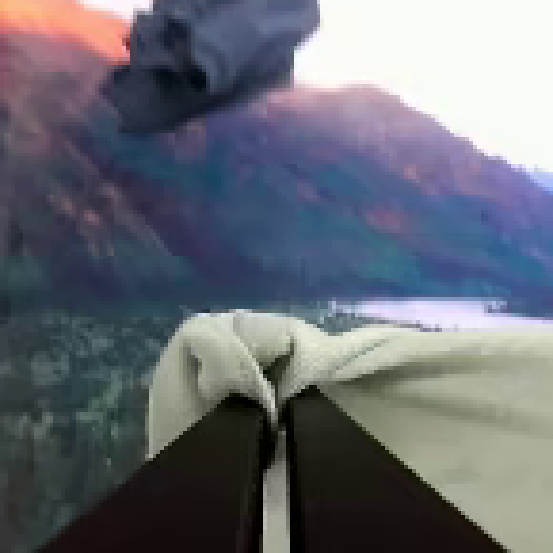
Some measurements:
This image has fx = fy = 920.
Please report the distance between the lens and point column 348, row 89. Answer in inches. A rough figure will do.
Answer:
35 inches
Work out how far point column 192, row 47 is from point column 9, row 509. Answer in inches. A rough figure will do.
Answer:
18 inches
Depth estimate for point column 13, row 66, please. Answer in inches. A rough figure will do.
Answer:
35 inches
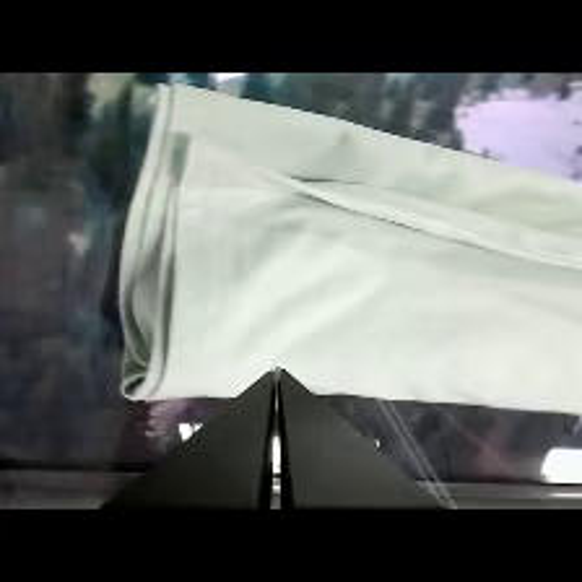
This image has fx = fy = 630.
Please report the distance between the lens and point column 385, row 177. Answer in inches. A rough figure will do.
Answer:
12 inches
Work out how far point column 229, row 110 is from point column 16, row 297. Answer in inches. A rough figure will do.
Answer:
5 inches
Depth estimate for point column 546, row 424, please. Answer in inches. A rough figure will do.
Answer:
16 inches
